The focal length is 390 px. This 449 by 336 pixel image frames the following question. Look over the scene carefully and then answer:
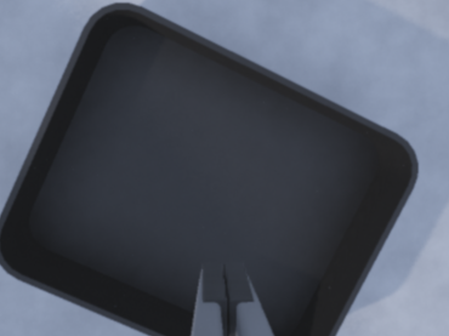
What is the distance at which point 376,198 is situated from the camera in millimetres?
361

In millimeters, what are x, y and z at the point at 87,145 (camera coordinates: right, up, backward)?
(-129, 21, -354)

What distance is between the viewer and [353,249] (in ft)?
1.182

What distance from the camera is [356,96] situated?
14.60 inches

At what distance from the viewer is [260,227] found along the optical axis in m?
0.379

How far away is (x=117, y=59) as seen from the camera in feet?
1.130

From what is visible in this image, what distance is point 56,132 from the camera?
1.058 feet

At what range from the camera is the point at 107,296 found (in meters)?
0.340

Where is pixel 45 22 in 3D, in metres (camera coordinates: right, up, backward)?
(-0.163, 0.132, -0.337)

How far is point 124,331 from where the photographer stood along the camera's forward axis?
0.386 meters

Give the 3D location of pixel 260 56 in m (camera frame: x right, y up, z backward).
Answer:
(0.033, 0.105, -0.358)

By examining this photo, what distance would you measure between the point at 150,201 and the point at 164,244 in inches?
1.73

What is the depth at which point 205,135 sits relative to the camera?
1.185ft
